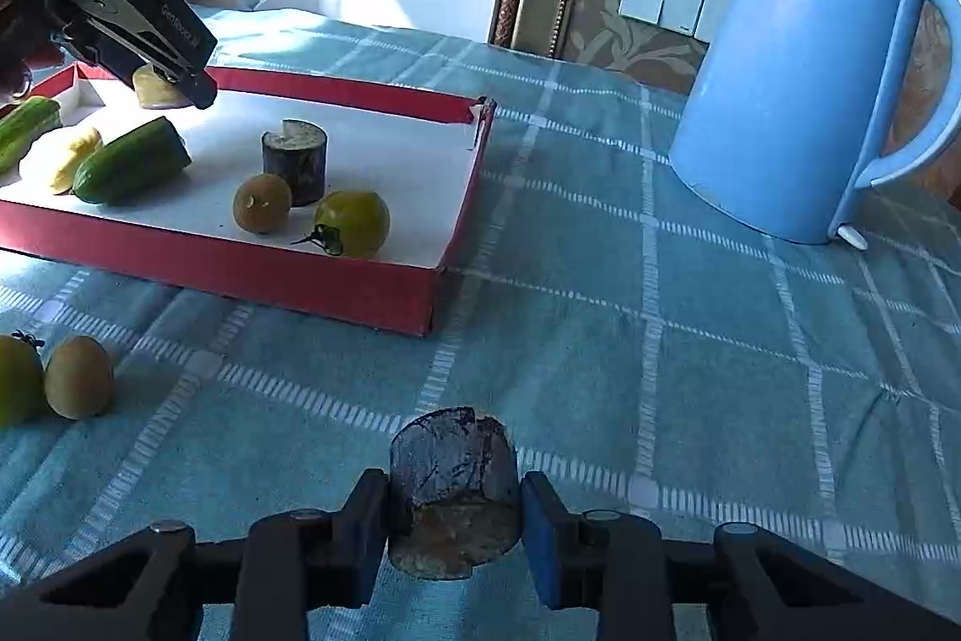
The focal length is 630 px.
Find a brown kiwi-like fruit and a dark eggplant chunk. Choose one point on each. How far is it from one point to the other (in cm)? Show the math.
Brown kiwi-like fruit: pixel (261, 203), depth ≈ 29.0 cm
Dark eggplant chunk: pixel (295, 162), depth ≈ 30.9 cm
Offset in the image plane ≈ 2.7 cm
Depth offset = 30.9 − 29.0 = 1.9 cm
Total distance = √(offset in the image plane² + depth offset²) = √(2.7² + 1.9²) = 3.3 cm
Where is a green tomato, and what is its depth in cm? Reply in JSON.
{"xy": [2, 382], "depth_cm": 18.6}
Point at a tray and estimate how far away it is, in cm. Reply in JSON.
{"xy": [291, 287], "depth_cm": 25.7}
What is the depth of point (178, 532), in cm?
8.5
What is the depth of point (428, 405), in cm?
24.3
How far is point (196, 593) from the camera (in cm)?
8.2
